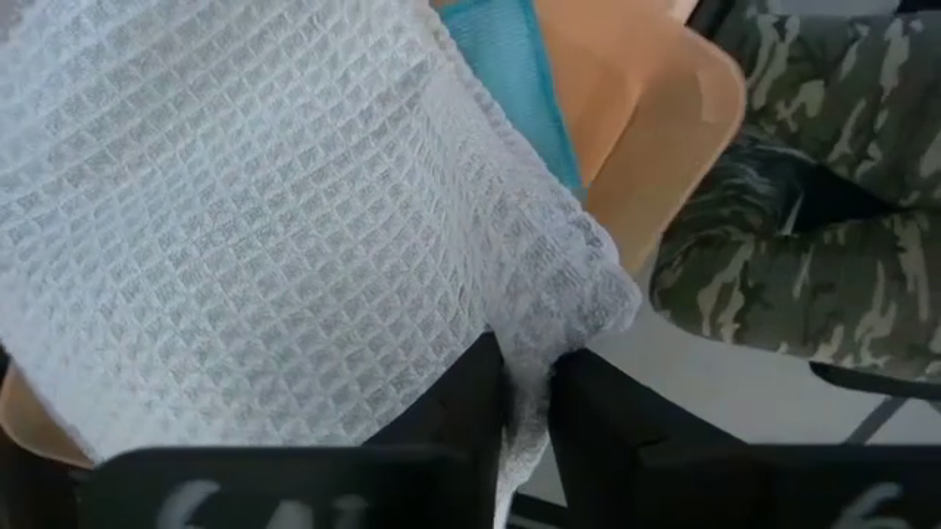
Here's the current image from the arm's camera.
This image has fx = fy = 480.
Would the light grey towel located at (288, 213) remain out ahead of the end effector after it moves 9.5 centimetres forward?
nope
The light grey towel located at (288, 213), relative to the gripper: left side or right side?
left
